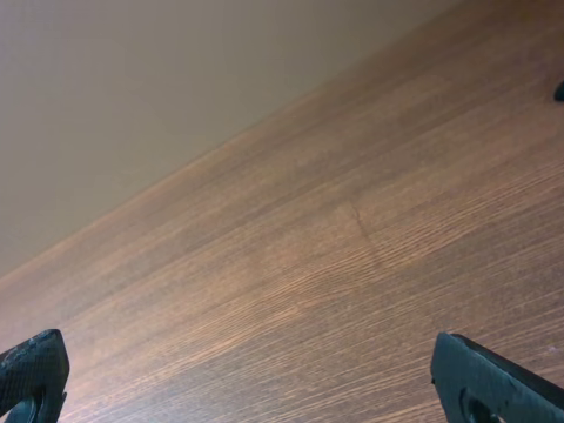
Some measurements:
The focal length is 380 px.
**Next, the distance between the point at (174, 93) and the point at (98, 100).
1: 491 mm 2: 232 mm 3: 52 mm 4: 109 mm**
4

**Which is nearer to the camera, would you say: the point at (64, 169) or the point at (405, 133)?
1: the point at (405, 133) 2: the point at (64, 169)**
1

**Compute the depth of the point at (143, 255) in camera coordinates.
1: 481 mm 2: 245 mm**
1

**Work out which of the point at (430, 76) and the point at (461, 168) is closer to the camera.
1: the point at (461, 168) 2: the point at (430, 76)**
1

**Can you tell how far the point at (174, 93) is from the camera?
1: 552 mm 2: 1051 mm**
1

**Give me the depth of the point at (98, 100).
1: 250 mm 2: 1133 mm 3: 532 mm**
3

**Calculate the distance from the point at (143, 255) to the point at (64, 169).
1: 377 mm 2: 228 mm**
2

